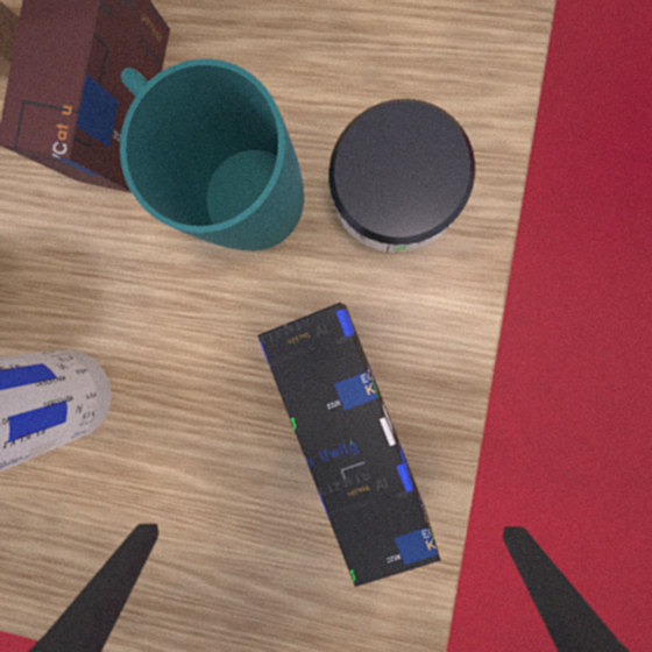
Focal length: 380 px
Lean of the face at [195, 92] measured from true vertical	1°
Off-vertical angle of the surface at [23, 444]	0°
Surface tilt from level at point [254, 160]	0°
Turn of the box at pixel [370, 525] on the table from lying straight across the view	69°
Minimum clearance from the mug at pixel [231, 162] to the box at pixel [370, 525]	0.051 meters
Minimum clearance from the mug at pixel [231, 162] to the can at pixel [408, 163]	0.016 meters
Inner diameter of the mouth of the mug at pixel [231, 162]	0.075 meters
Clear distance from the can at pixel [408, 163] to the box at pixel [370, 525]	0.041 meters
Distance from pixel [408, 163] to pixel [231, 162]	0.122 meters
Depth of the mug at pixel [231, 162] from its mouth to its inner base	0.083 meters
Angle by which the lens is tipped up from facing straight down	6°
